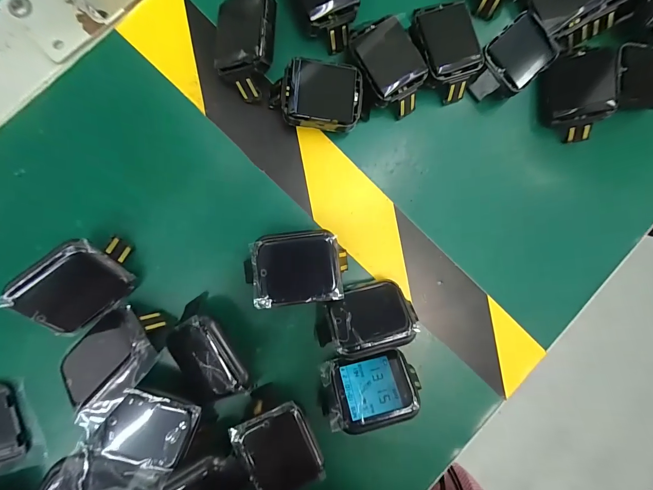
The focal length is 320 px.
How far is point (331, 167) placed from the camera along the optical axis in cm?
17.9

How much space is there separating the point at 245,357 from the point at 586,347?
1676 millimetres

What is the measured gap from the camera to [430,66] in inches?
6.62

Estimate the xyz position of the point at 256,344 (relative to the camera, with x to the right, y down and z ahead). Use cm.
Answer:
(-3.9, 5.4, 17.5)

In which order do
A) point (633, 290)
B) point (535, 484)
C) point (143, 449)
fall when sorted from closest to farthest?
point (143, 449) → point (535, 484) → point (633, 290)

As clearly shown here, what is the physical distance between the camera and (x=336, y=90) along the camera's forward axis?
16.3cm

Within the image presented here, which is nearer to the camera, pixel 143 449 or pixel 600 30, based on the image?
pixel 143 449

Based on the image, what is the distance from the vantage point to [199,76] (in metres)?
0.170

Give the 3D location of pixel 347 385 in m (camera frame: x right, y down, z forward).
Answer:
(0.011, 0.073, 0.165)

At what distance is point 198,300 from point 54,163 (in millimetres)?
100

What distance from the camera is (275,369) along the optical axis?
0.587ft

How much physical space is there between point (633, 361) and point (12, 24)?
1873mm

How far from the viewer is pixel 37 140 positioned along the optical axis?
0.160m

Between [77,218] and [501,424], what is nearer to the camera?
[77,218]

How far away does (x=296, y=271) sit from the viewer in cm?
16.1

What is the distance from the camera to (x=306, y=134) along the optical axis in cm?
17.7

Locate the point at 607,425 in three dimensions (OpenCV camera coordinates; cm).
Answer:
(114.2, 73.3, 129.2)

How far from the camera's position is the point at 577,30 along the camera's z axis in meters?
0.184

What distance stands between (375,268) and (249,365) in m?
0.087

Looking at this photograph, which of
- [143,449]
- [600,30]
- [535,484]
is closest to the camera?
[143,449]

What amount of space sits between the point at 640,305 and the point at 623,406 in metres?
0.416

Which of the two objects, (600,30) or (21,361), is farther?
(600,30)

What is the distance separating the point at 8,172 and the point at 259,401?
171mm
